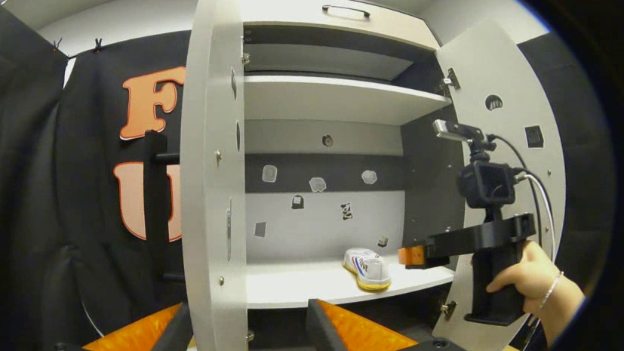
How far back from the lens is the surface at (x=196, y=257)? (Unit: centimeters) 11.8
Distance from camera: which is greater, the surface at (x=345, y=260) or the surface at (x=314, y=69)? surface at (x=314, y=69)
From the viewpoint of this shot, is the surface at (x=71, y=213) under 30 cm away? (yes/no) no
